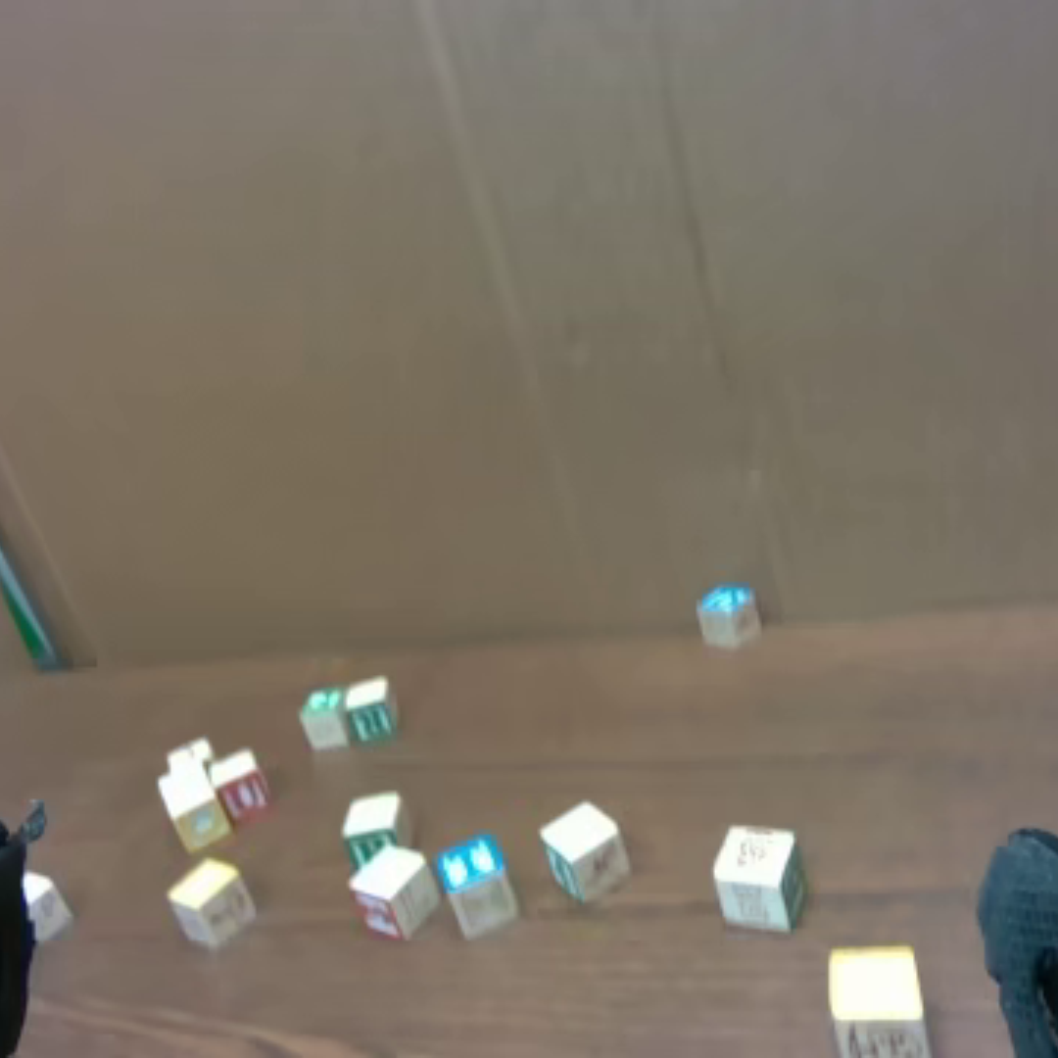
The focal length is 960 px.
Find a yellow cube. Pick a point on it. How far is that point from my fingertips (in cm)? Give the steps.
Where the fingertips would meet: at (526, 875), depth ≈ 9.5 cm
Yellow cube: at (862, 968), depth ≈ 35.4 cm
Ahead = object depth - fingertip depth = 35.4 - 9.5 = 25.9 cm
Right of the fingertips ≈ 12.5 cm
Down from the fingertips ≈ 13.1 cm
Straight-line distance = sqrt(ahead^2 + right^2 + down^2) = sqrt(25.9^2 + 12.5^2 + 13.1^2) = 31.6 cm
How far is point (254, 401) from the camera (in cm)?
81.0
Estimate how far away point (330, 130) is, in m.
0.674
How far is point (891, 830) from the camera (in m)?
0.456
